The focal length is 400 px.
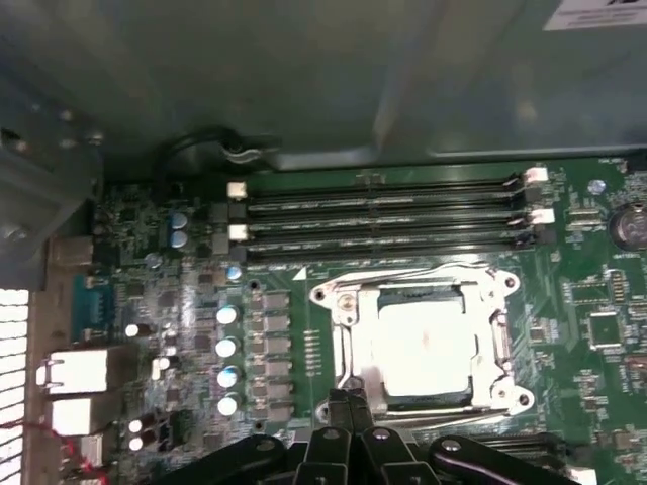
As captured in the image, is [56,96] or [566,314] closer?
[56,96]

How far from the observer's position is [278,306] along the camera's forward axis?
189mm

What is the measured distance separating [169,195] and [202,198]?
0.017 meters

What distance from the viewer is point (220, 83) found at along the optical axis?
0.431 feet

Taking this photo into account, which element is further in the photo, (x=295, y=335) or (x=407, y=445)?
(x=295, y=335)

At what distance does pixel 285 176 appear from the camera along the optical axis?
0.673 ft

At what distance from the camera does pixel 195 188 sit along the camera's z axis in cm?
20.4

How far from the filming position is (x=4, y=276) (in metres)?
0.147

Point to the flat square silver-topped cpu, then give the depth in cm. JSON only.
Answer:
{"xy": [421, 345], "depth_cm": 18.5}

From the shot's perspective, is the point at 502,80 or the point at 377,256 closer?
the point at 502,80

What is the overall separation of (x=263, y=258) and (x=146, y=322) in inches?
2.58

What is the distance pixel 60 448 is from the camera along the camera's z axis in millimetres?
169

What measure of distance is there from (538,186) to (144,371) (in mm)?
207

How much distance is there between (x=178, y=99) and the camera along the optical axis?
0.138 m

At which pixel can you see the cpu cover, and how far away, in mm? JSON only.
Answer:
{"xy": [502, 338], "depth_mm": 188}

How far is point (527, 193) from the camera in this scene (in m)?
0.186

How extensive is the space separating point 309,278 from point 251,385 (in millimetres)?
58

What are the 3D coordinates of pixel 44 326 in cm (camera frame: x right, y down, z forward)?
(-11.6, 3.3, 16.5)

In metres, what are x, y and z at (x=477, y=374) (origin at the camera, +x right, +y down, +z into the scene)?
(0.071, 0.059, 0.185)
